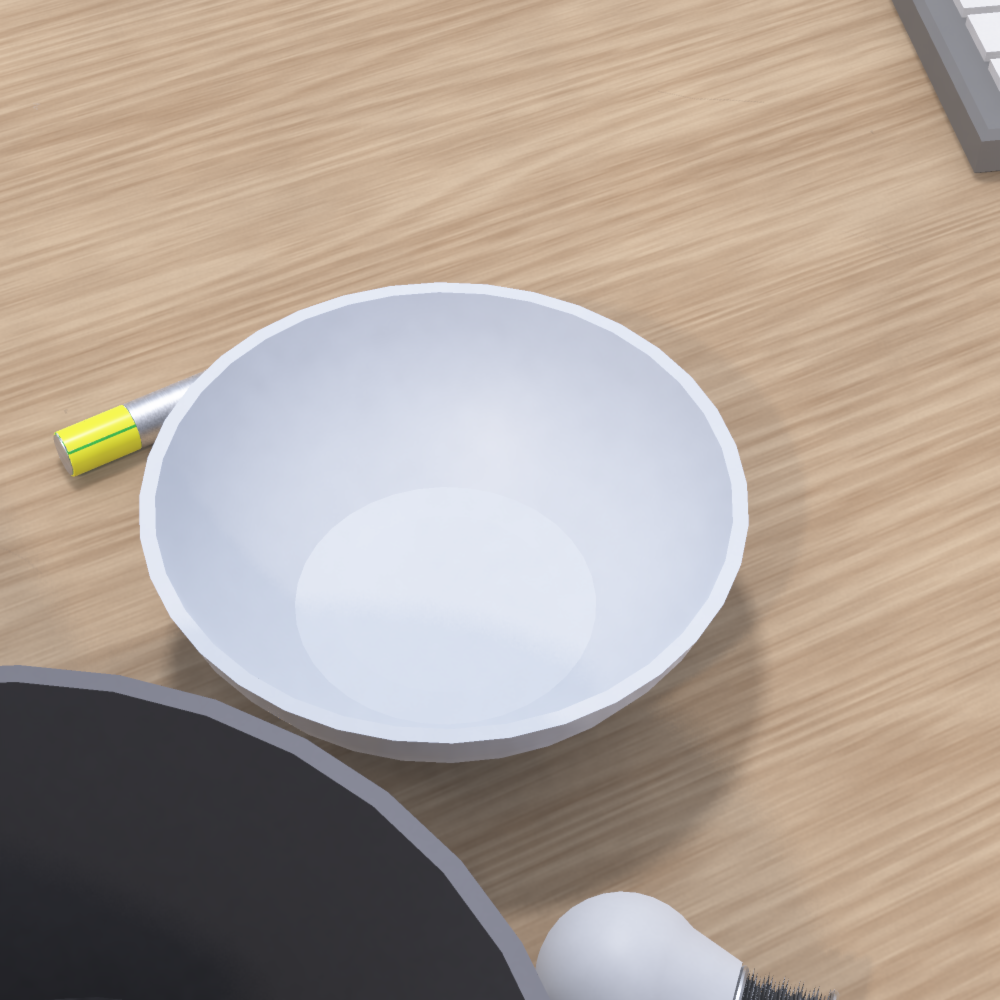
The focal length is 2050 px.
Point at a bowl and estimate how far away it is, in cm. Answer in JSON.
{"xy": [443, 519], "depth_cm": 43.6}
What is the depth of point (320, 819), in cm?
29.5
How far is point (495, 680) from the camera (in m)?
0.408
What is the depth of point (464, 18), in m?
0.559
